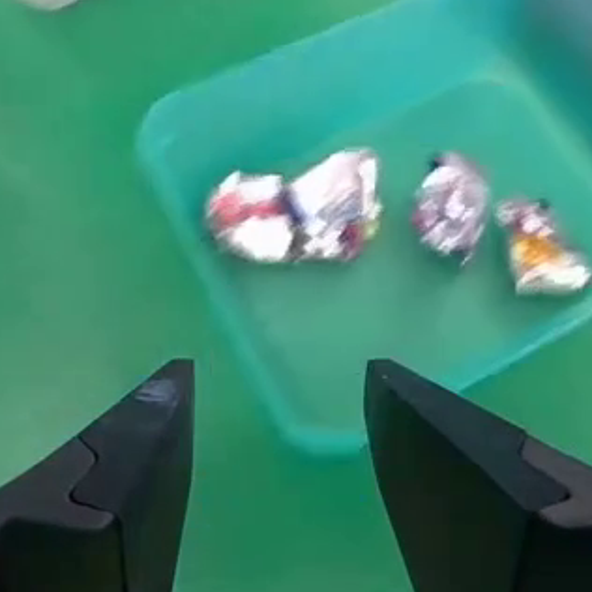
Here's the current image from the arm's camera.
Q: I'd like to know the width of the silver wrapper seen at 454,192. Report lengths in cm. A rough figure will do.
A: 3 cm
Q: Estimate how far from the lens the silver wrapper seen at 454,192 is. Report lengths in cm. A rough figure will do.
A: 24 cm
